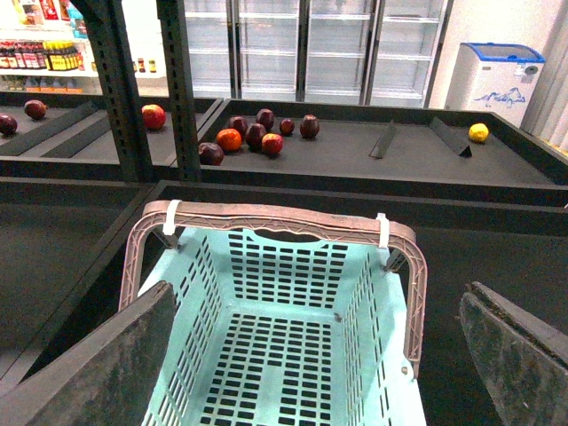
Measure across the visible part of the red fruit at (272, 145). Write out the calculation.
True span ≈ 7.7 cm
Edge pixels: (272, 133), (272, 155)
Span in pixels = 155 - 133 = 22 px
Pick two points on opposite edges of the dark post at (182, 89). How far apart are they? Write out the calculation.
True span ≈ 5.1 cm
Edge pixels: (168, 91), (192, 89)
Span in pixels = √((192 - 168)² + (91 - 89)²) = 24 px
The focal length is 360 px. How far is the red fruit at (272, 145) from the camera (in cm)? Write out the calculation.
Distance from the camera = focal length · true span / span in pixels = 360 · 7.7 / 22 = 126.0 cm
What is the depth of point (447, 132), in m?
1.405
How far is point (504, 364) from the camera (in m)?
0.083
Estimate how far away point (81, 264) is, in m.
0.613
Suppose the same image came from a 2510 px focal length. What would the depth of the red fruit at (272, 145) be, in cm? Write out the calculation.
Distance from the camera = focal length · true span / span in pixels = 2510 · 7.7 / 22 = 878.5 cm
